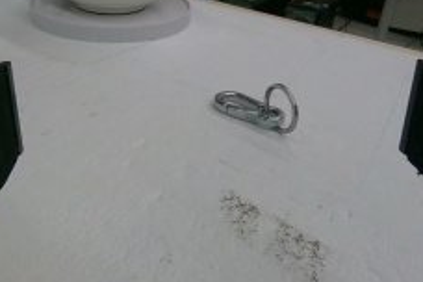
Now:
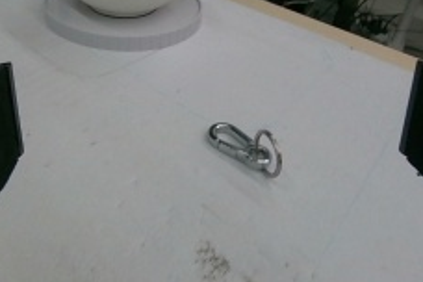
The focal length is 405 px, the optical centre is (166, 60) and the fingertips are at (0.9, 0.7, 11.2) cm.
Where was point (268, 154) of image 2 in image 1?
[279, 112]
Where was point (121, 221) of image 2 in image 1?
[133, 178]
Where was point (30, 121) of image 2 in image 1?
[24, 99]
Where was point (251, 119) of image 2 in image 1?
[256, 90]
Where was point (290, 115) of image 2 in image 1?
[295, 85]
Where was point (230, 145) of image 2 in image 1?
[240, 108]
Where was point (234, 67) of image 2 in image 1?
[230, 51]
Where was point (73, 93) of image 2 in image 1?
[67, 76]
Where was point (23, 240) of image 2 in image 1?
[24, 199]
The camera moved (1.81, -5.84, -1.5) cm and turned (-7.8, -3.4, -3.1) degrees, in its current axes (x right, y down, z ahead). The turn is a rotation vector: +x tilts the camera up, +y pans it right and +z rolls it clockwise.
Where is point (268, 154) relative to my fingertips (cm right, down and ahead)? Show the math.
Match in image 1: (279, 112)
Lens distortion: small
With the camera's turn undone = (279, 112) rotated by (7.8, 3.4, 3.1) degrees = (303, 64)
Shift in y = 64 − 154 = -90 px
Pixels from centre = 64 − 60 = 4 px
Depth = (focal length × move down − pixels from centre × move ahead) ÷ shift = (405 × (-5.84) − 4 × (-1.5)) ÷ (-90) = (-2365.2 − (-6)) ÷ (-90) = -2359.2 ÷ (-90) = 26.2 cm
Right of the camera = (x − centre x) × depth ÷ focal length = (268 − 166) × 26.2 ÷ 405 = 6.6 cm
Down from the camera = (y − centre y) × depth ÷ focal length = (154 − 60) × 26.2 ÷ 405 = 6.1 cm
From the fingertips = (right, down, depth) − fingertips = (6.6, 6.1, 26.2) − (0.9, 0.7, 11.2) = (5.7, 5.4, 15.0) cm
Would closing now pinch that exact spot? no
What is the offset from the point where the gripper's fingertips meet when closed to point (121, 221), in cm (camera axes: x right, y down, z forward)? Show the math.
Match in image 1: (133, 178)
Lens distortion: small
With the camera's turn undone = (133, 178) rotated by (7.8, 3.4, 3.1) degrees = (153, 119)
Shift in y = 119 − 221 = -102 px
Pixels from centre = 119 − 60 = 59 px
Depth = (focal length × move down − pixels from centre × move ahead) ÷ shift = (405 × (-5.84) − 59 × (-1.5)) ÷ (-102) = (-2365.2 − (-88.5)) ÷ (-102) = -2276.7 ÷ (-102) = 22.3 cm
Right of the camera = (x − centre x) × depth ÷ focal length = (121 − 166) × 22.3 ÷ 405 = -2.5 cm
Down from the camera = (y − centre y) × depth ÷ focal length = (221 − 60) × 22.3 ÷ 405 = 8.9 cm
From the fingertips = (right, down, depth) − fingertips = (-2.5, 8.9, 22.3) − (0.9, 0.7, 11.2) = (-3.4, 8.2, 11.1) cm
Would closing now pinch that exact spot? no
